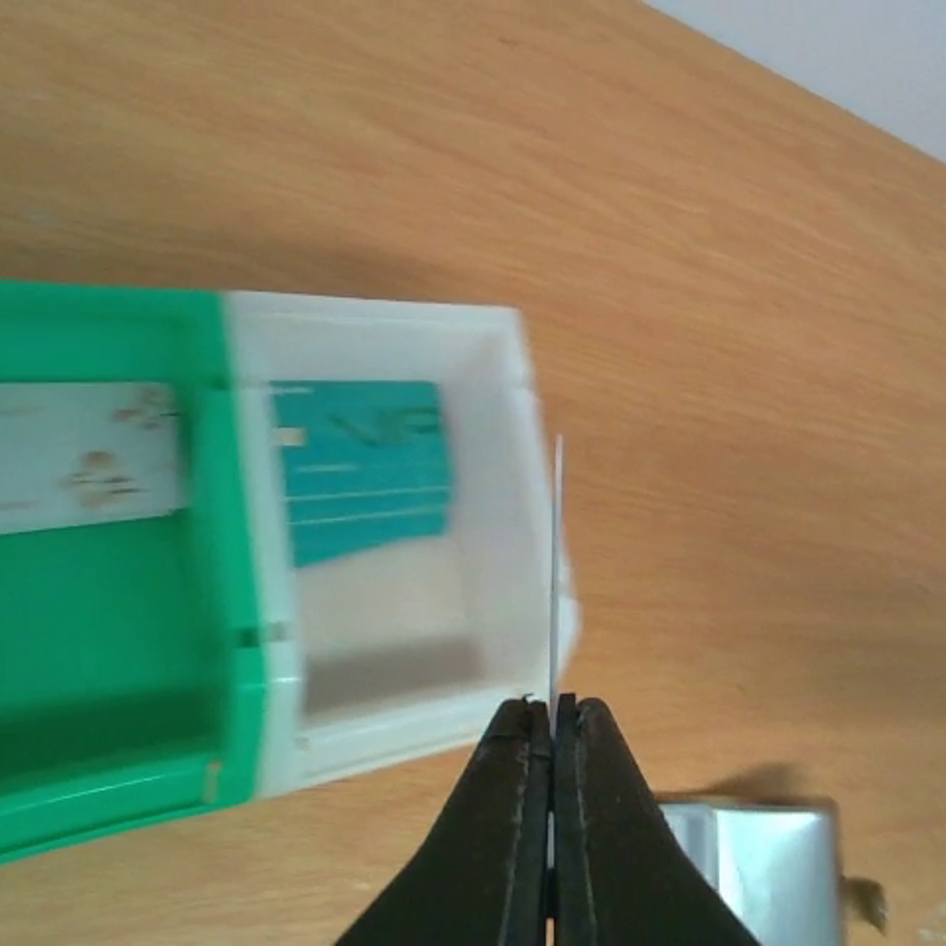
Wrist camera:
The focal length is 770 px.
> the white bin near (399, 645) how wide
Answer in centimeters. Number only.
11.5
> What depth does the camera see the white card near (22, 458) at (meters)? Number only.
0.287
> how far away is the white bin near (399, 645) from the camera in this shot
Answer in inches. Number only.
13.8
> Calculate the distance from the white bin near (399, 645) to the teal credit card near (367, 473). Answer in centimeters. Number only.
7.9
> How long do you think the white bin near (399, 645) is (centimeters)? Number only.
18.2
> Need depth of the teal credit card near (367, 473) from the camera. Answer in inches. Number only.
13.9
